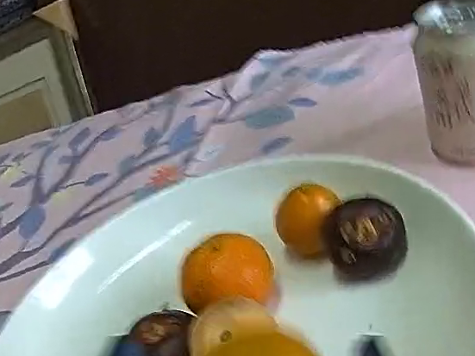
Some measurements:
distance the drink can @ <463, 45> to the dark fruit @ <363, 235> - 13 centimeters
depth at the drink can - 27 centimeters
